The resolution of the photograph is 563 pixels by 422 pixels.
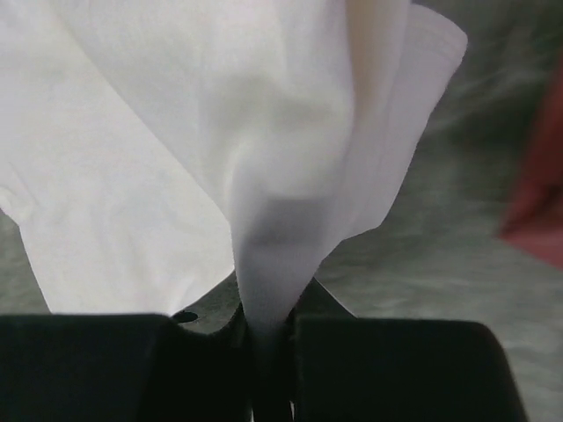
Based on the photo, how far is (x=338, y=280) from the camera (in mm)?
246

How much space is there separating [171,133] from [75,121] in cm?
6.3

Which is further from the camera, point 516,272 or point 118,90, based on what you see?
point 516,272

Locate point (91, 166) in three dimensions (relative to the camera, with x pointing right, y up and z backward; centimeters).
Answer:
(-12.7, 2.7, -22.1)

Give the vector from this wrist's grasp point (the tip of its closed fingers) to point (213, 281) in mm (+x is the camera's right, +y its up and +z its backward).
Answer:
(-45, -30, -84)

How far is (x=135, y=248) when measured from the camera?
237 mm

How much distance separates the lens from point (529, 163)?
18.1 centimetres

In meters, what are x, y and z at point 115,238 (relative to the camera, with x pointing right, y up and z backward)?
(-0.119, -0.020, -0.237)

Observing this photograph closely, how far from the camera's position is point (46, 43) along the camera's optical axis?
0.193 m

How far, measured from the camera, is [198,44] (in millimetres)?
181

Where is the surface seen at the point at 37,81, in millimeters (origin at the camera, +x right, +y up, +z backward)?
(-149, 76, -203)

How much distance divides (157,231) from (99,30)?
12.1 cm

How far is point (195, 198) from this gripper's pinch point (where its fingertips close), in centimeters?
9.1

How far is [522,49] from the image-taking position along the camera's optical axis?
0.179 m

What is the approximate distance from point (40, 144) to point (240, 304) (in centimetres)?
20.9

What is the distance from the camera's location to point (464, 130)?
0.650 feet

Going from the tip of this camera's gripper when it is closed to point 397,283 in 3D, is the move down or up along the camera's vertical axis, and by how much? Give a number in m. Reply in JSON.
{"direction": "down", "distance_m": 0.034}

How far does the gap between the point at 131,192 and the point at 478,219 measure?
224 mm

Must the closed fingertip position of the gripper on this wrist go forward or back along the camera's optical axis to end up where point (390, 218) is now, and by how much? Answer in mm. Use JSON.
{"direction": "forward", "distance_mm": 75}

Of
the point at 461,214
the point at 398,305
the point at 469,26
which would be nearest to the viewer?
the point at 469,26

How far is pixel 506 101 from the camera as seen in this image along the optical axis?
0.624ft

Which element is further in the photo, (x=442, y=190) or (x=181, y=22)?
(x=442, y=190)

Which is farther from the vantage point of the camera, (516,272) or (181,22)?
(516,272)

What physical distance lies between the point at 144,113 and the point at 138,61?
0.029 m

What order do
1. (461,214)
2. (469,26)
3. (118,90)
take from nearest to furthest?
(469,26) → (118,90) → (461,214)

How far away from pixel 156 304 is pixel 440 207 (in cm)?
20.7

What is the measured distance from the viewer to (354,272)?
0.243 m
